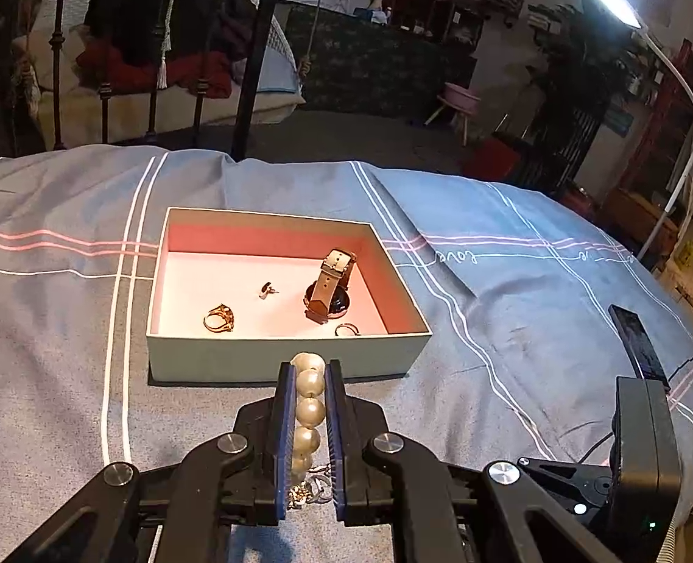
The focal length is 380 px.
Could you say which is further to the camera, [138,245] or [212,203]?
[212,203]

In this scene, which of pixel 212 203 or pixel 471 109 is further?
pixel 471 109

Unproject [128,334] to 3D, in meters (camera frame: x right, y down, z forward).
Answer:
(-0.159, 0.040, 0.240)

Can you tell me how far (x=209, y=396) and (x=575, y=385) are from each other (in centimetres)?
35.3

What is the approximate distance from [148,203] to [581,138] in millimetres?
2993

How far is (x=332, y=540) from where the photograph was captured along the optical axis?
0.176 meters

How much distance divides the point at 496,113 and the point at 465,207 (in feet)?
9.261

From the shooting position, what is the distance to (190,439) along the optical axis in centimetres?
19.8

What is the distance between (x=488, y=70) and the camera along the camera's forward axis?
2.793 m

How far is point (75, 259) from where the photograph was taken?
0.869ft

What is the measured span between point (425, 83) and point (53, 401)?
10.319 ft

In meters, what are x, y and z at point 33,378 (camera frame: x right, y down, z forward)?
(-0.201, 0.065, 0.174)

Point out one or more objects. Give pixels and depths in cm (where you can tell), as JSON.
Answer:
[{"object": "gold ring", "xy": [220, 320]}, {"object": "pale green box", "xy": [277, 353]}, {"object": "small earring", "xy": [268, 289], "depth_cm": 32.1}, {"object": "watch", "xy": [329, 286], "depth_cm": 29.6}, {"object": "pearl bracelet", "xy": [307, 414]}]

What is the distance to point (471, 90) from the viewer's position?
2957 mm

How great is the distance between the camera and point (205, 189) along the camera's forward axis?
0.406 m

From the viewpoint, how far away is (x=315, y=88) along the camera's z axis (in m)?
2.254

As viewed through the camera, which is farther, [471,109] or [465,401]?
[471,109]

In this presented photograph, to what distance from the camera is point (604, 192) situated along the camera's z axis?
2.288 metres
